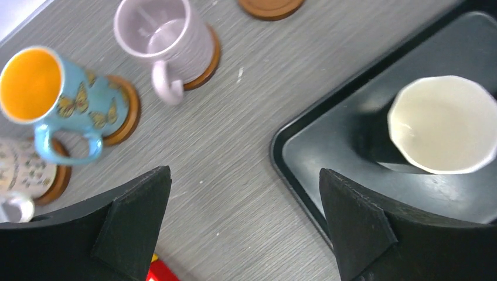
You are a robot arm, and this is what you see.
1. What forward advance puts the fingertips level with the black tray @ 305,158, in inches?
4 in
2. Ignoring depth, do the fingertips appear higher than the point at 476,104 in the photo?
nope
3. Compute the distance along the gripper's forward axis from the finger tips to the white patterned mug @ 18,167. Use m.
0.10 m
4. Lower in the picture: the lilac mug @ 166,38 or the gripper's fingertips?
the gripper's fingertips
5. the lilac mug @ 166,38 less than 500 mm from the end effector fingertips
yep
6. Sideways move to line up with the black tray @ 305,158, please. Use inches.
right: 3 in
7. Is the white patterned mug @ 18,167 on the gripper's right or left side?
left
